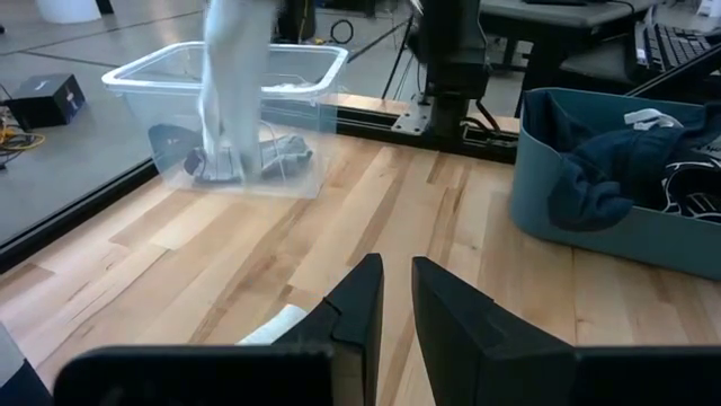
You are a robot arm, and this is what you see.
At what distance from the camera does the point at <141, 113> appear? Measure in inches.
16.1 inches
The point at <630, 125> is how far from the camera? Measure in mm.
426 millimeters
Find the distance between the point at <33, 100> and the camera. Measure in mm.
2487 millimeters
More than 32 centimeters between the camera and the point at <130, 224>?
yes
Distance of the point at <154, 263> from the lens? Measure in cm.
37.9 centimeters
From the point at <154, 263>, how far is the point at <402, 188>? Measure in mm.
306 millimeters
